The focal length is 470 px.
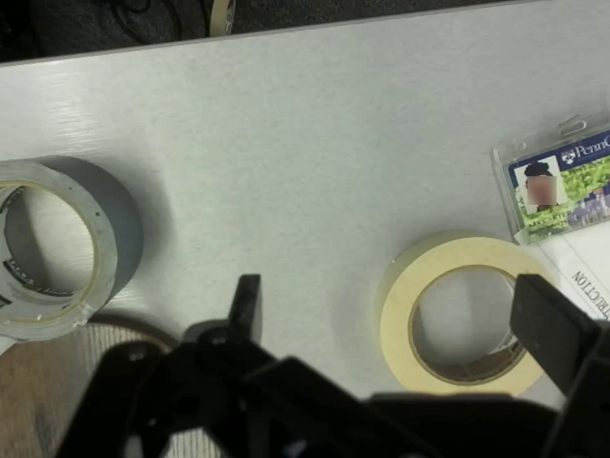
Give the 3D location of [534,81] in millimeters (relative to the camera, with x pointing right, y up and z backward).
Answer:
(140, 91, -289)

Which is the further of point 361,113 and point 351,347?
point 351,347

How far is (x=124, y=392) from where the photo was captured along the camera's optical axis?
0.309ft

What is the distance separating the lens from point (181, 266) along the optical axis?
311mm

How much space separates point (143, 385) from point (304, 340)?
23.5 centimetres

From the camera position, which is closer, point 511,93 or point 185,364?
point 185,364

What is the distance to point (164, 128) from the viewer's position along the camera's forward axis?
0.29m

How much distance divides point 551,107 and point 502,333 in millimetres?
153

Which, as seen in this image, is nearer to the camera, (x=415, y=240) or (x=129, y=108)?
(x=129, y=108)

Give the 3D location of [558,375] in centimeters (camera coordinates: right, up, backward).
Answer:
(7.1, -4.1, -13.1)

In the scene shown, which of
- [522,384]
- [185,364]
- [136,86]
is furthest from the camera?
[522,384]

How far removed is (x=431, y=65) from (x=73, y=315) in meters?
0.26

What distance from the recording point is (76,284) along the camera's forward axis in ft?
1.02

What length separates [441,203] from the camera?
12.04 inches

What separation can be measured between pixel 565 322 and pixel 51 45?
1.14 meters

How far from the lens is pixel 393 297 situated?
0.957 ft

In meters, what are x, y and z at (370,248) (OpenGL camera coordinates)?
(0.043, -0.013, -0.311)

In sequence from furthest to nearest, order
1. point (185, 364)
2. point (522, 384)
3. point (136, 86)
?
point (522, 384) > point (136, 86) > point (185, 364)

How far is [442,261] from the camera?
0.934 feet

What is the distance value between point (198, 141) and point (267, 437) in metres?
0.23

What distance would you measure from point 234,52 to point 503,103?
16.9 centimetres

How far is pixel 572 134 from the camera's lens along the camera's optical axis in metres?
0.29

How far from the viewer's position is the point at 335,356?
329mm
